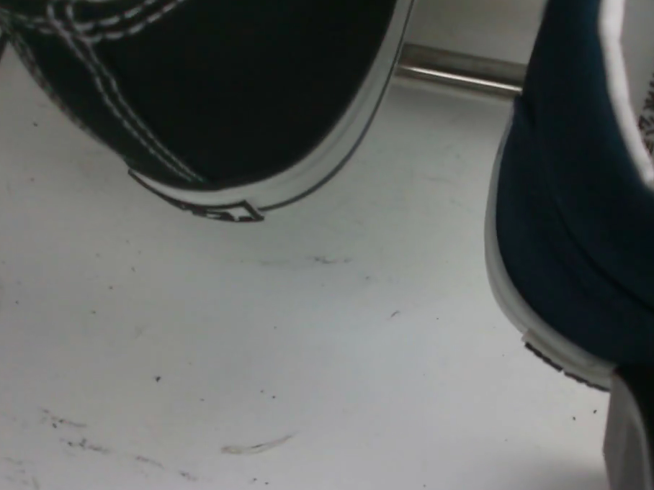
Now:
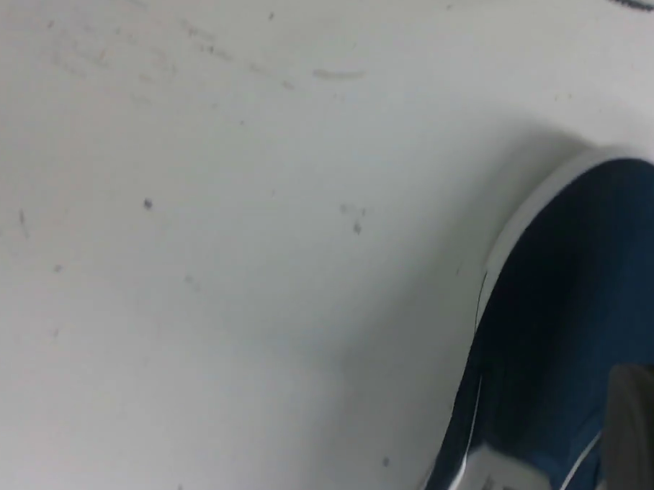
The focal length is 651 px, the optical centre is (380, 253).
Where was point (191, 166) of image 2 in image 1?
out of view
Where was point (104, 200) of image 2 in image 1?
out of view
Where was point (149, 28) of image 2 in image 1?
[0, 430]
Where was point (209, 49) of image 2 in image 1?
[80, 443]
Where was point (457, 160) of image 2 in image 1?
out of view
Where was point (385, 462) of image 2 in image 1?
out of view
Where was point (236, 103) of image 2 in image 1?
out of view
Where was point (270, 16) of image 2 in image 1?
[155, 380]
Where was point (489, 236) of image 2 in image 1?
out of view
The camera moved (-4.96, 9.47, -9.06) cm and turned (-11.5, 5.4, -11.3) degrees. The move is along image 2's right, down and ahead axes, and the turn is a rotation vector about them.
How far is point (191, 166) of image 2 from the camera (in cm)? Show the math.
In image 1: out of view, so can't triangulate
Depth by eye ≈ 31.1 cm
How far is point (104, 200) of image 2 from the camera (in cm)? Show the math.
In image 1: out of view, so can't triangulate
Depth by eye ≈ 30.9 cm
